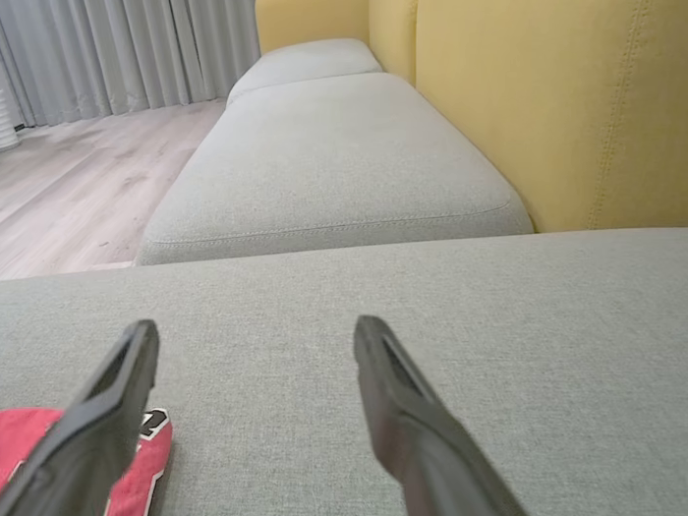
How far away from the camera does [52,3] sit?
10.750 feet

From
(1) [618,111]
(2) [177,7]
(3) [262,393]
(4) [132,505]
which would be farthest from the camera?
(2) [177,7]

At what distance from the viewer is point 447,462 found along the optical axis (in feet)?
0.250

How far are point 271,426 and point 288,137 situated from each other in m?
0.741

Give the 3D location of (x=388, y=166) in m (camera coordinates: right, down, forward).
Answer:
(0.064, -0.136, 0.768)

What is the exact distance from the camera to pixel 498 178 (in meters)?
0.759

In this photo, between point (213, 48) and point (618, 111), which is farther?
point (213, 48)

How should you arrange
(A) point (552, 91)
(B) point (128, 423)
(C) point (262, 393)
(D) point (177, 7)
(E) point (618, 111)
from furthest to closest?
(D) point (177, 7), (A) point (552, 91), (E) point (618, 111), (C) point (262, 393), (B) point (128, 423)

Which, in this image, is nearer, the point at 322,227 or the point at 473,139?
the point at 322,227

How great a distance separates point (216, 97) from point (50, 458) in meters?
3.941

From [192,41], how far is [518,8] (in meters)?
3.273

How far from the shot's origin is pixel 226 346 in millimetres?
357

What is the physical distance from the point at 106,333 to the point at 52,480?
357 mm

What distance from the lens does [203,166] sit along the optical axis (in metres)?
0.878

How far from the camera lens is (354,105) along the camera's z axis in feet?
3.829

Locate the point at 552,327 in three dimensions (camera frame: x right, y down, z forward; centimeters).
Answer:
(14.4, 5.0, 37.0)

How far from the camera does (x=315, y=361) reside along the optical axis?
339 millimetres

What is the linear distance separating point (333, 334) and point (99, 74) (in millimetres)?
3954

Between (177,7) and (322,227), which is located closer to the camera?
(322,227)

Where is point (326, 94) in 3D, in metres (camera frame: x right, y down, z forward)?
(-0.049, -0.423, 1.309)

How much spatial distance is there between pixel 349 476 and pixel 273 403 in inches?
2.72

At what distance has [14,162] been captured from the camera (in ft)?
8.607

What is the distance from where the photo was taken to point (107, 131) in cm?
308.9
